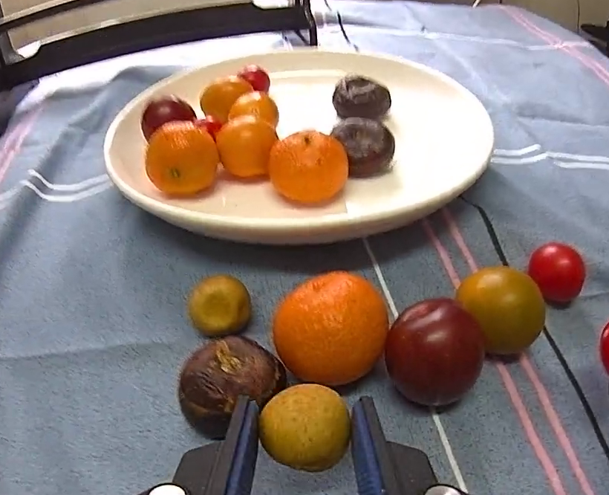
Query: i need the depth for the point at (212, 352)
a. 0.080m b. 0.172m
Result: b
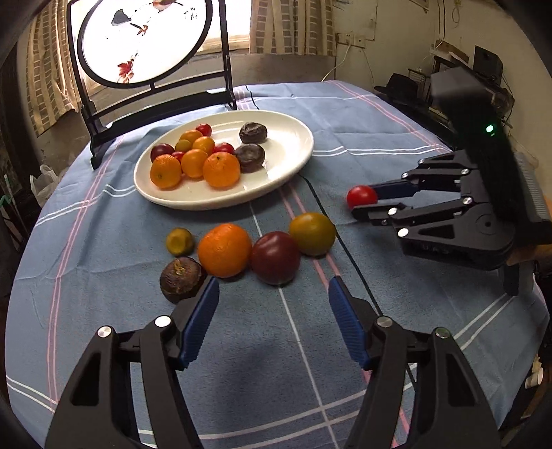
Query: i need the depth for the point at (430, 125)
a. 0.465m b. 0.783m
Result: b
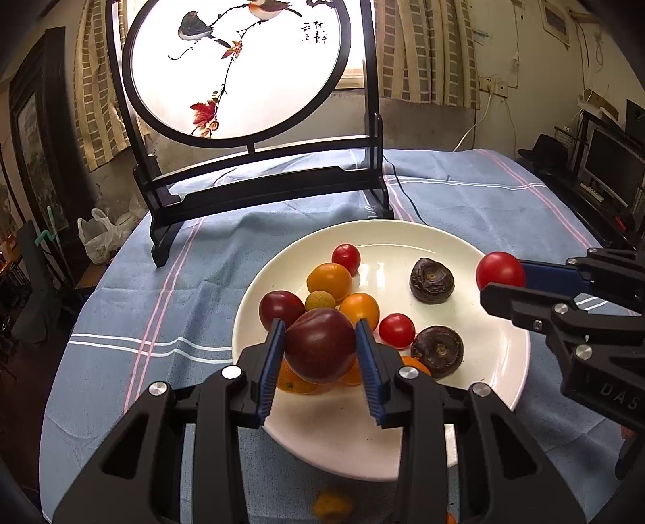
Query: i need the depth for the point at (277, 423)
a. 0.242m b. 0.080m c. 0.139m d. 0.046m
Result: c
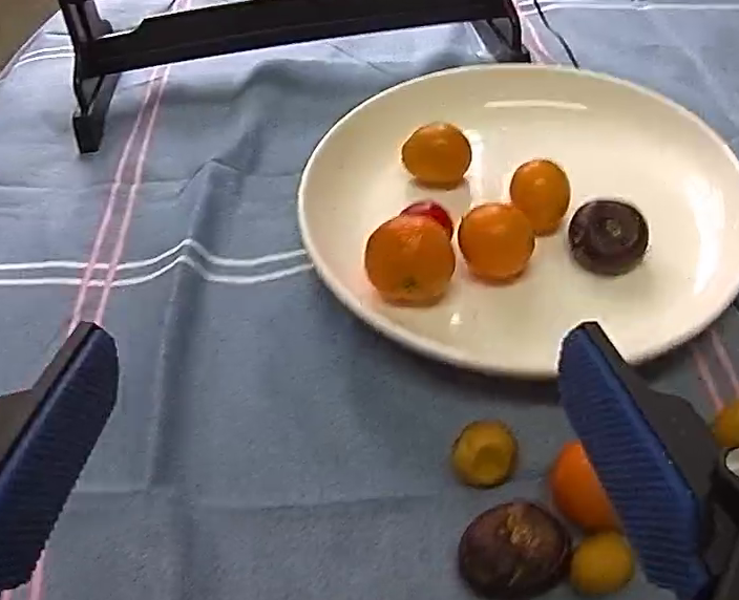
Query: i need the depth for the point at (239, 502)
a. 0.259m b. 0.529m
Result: a
